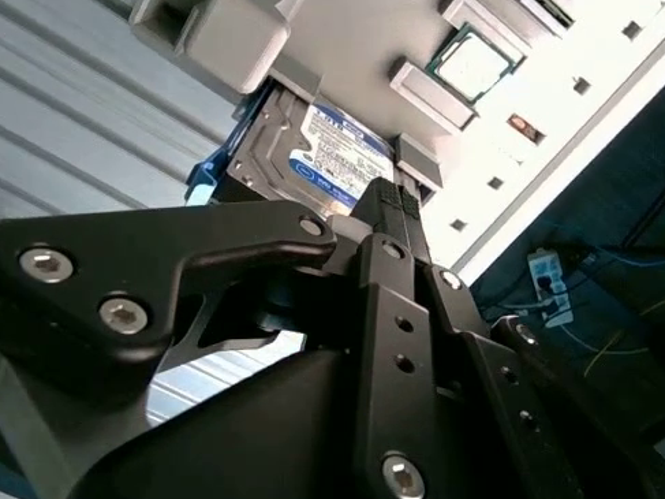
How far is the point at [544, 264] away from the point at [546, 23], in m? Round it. 1.15 metres
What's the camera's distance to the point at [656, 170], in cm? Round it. 120 centimetres
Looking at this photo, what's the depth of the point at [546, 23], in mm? 285 millimetres
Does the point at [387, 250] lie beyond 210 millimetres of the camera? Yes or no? No
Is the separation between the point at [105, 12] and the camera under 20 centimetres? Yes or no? No
